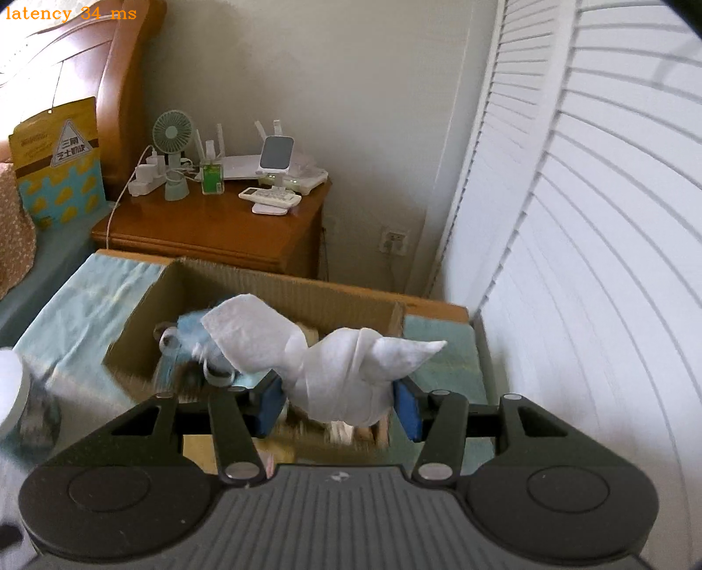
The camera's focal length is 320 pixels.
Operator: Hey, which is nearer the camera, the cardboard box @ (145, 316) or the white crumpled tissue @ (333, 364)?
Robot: The white crumpled tissue.
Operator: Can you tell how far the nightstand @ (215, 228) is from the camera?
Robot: About 0.585 metres.
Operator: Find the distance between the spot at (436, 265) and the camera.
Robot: About 0.883 metres.
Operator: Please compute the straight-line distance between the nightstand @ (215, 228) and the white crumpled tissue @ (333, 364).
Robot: About 0.546 metres.
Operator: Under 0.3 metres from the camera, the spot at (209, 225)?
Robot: No.
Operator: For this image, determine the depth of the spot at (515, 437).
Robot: About 0.064 metres.
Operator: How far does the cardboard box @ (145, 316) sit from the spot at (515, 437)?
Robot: About 0.287 metres.
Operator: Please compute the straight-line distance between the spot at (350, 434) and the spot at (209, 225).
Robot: About 0.523 metres.
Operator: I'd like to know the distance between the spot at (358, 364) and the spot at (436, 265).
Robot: About 0.817 metres.
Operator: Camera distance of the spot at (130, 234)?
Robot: About 0.556 metres.
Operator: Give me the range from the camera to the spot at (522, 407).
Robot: About 0.079 metres.
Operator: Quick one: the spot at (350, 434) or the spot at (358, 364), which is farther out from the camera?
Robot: The spot at (350, 434).
